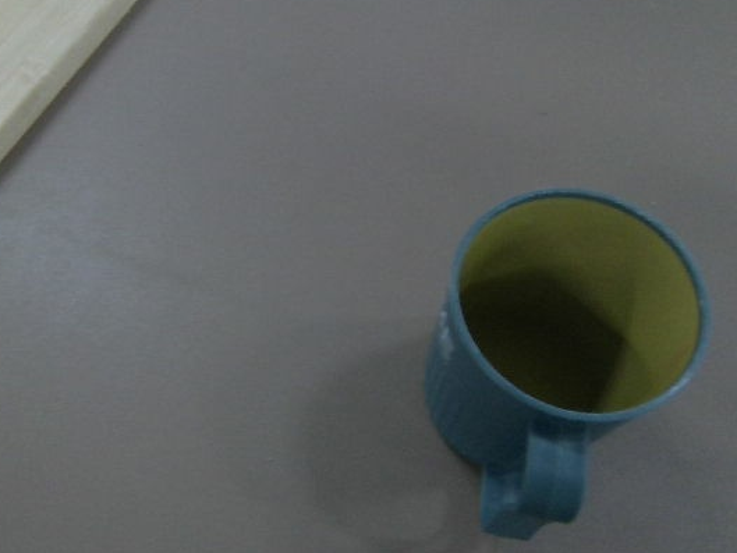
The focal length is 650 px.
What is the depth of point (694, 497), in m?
0.27
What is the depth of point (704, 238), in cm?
32.9
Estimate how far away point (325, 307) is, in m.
0.32
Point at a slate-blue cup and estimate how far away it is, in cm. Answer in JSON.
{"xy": [574, 322], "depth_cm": 28.6}
